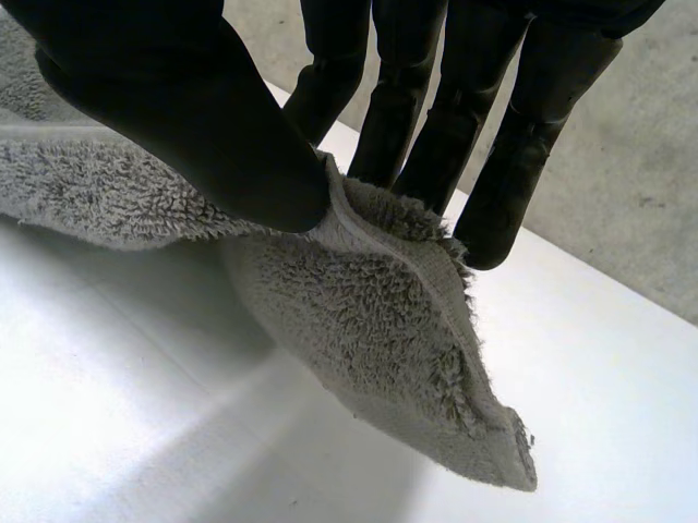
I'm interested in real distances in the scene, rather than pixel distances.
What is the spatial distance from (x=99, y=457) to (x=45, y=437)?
0.126ft

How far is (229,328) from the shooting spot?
0.383 meters

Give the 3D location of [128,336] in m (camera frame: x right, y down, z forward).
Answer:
(-0.178, 0.064, 0.350)

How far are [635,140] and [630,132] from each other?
11 millimetres

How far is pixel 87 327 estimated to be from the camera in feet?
1.128

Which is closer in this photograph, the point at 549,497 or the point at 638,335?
the point at 549,497

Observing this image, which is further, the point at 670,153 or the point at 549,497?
the point at 670,153

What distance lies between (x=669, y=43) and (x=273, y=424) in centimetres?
58.9

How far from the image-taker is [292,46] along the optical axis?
73.0 centimetres

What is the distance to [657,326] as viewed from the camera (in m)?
0.531

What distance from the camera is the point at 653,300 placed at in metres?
0.569

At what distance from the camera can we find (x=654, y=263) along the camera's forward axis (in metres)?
0.556

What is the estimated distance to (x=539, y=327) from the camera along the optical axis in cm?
47.5

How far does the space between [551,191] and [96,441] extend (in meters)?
0.590

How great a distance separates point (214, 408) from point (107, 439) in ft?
0.242

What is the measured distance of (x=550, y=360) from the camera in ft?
1.458

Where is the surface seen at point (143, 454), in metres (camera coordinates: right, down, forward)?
(-0.140, 0.137, 0.295)

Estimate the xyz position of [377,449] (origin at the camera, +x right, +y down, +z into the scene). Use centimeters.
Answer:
(2.7, 15.6, 34.7)

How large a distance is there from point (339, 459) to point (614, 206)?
481 mm

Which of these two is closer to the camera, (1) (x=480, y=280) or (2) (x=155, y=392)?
(2) (x=155, y=392)

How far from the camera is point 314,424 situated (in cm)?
34.6
